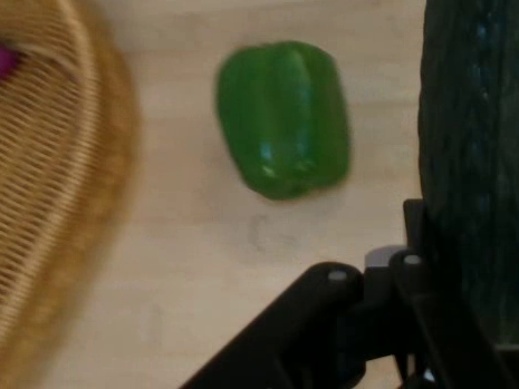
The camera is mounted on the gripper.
<question>The green bell pepper width?</question>
<answer>7.5 centimeters</answer>
<question>What is the distance between the green bell pepper @ (284, 119) and the wicker basket @ (48, 177), measured point to point?</question>
<answer>18.1 centimeters</answer>
<question>The green bell pepper and the long dark green cucumber: which one is nearer to the camera?</question>
<answer>the long dark green cucumber</answer>
